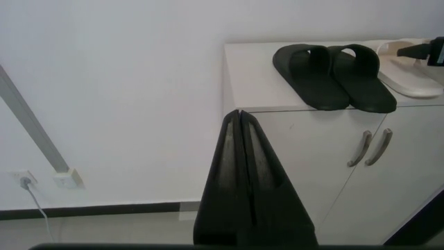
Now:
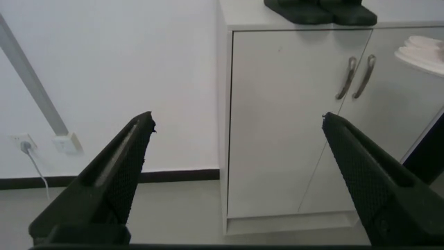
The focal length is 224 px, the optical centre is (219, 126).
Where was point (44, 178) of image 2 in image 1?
[42, 210]
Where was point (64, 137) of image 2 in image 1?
[64, 174]
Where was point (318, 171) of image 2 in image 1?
[326, 223]
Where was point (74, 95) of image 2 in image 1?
[75, 136]
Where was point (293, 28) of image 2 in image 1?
[307, 109]
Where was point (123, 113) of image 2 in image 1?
[125, 152]
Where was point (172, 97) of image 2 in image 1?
[175, 138]
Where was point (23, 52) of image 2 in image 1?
[23, 97]
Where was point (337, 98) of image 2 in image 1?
[350, 165]
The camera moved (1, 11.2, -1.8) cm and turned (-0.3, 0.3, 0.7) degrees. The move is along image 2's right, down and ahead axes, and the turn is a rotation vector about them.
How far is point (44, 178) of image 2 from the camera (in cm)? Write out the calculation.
Same point in image 1: (42, 210)
Lens distortion: small
Corrected for the turn = (42, 210) rotated by (0.3, -0.3, -0.7) degrees = (41, 211)
Disparity in y = 211 - 178 = 33 px
Pixels from centre = 211 - 126 = 85 px
Depth = (focal length * move down - pixels from centre * move ahead) / disparity = (224 * 11.2 - 85 * (-1.8)) / 33 = (2508.8 - (-153)) / 33 = 2661.8 / 33 = 80.7 cm
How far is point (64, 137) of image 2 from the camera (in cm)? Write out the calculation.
Same point in image 1: (64, 174)
Lens distortion: small
Corrected for the turn = (64, 174) rotated by (0.3, -0.3, -0.7) degrees = (63, 175)
Disparity in y = 175 - 137 = 38 px
Pixels from centre = 175 - 126 = 49 px
Depth = (focal length * move down - pixels from centre * move ahead) / disparity = (224 * 11.2 - 49 * (-1.8)) / 38 = (2508.8 - (-88.2)) / 38 = 2597 / 38 = 68.3 cm
